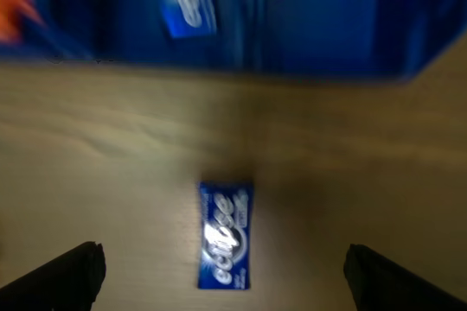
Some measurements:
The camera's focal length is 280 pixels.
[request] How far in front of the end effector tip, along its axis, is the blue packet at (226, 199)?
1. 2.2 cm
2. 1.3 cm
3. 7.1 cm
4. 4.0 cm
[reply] 3
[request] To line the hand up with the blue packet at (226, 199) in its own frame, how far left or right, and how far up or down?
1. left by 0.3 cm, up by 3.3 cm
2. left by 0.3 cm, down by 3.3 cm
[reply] 2
